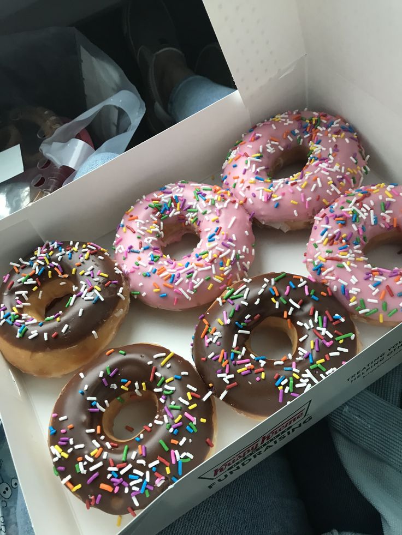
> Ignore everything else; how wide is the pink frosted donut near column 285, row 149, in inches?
Maybe 3 inches.
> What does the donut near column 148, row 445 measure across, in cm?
Around 9 centimeters, I'd say.
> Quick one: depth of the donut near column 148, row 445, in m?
That's 0.40 meters.
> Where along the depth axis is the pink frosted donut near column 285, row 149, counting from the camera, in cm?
Close to 49 centimeters.
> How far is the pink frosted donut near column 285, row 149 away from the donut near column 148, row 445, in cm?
Estimated: 20 centimeters.
